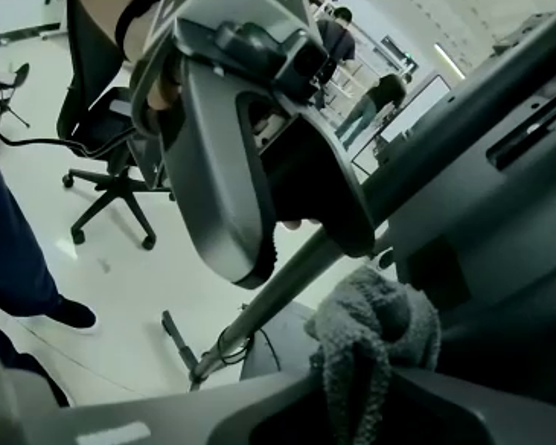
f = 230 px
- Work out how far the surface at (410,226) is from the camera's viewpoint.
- 28.4 centimeters
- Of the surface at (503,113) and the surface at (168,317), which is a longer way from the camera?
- the surface at (168,317)
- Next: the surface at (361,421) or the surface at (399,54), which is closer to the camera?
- the surface at (361,421)
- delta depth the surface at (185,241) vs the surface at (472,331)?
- 121.8 centimeters
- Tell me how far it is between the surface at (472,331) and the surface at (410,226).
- 18.1 centimeters
